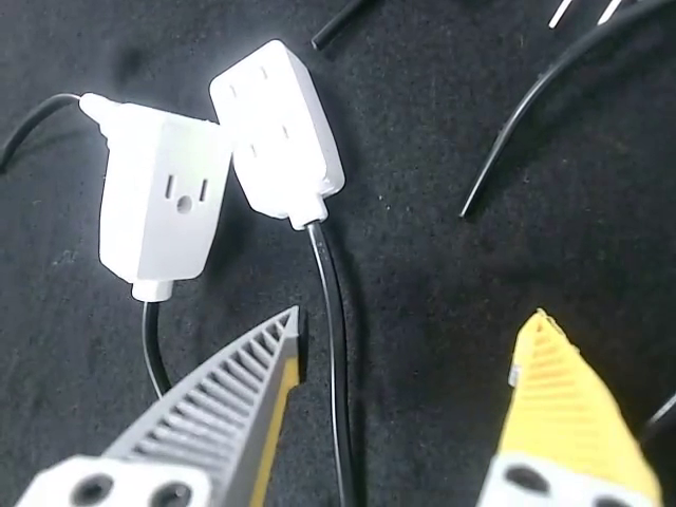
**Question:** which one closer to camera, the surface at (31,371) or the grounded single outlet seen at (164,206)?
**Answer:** The grounded single outlet seen at (164,206)

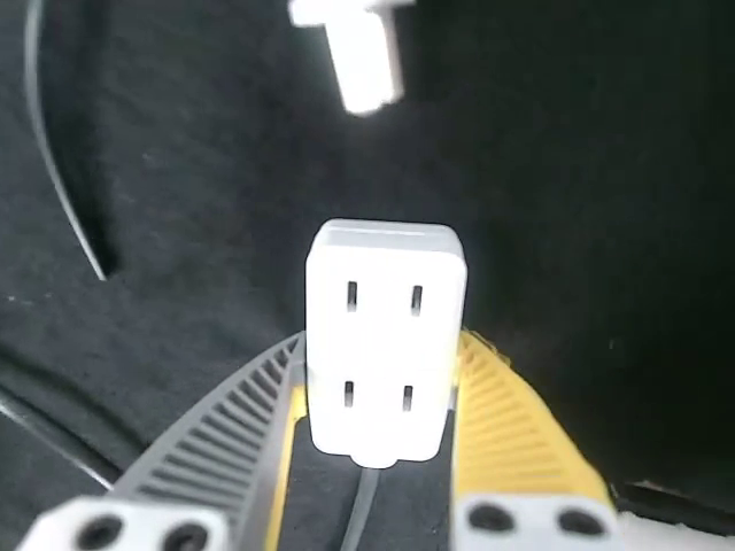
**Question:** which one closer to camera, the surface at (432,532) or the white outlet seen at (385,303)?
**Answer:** The white outlet seen at (385,303)

